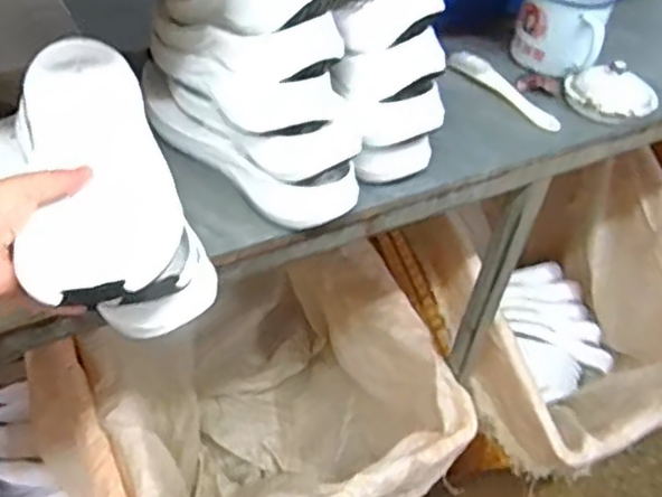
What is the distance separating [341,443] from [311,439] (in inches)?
2.77

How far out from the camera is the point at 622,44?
0.938m

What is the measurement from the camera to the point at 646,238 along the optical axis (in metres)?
1.301

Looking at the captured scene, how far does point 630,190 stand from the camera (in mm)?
1312

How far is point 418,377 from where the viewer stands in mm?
1057

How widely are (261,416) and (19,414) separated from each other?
16.24 inches

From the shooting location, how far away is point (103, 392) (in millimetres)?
959

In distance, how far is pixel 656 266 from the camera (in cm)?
129.2

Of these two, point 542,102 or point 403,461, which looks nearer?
point 542,102

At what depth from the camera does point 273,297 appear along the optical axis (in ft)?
4.320

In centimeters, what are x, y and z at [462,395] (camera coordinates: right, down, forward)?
(18.8, 21.1, 101.3)

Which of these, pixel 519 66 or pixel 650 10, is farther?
pixel 650 10

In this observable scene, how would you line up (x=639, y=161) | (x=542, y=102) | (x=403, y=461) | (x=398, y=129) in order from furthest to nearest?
1. (x=639, y=161)
2. (x=403, y=461)
3. (x=542, y=102)
4. (x=398, y=129)

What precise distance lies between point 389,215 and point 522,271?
85.5 cm

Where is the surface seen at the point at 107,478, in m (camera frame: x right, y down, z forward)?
(-0.276, 0.284, 0.874)

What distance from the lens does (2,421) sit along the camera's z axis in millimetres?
1072

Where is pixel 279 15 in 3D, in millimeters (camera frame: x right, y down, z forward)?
(-39, -175, 530)

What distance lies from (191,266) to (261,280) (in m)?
0.811

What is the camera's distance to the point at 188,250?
1.614 ft

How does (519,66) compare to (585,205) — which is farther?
(585,205)

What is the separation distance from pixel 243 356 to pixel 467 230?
0.507 m

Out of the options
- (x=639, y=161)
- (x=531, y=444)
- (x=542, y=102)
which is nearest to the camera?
(x=542, y=102)

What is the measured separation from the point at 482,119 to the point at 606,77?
14.5 cm
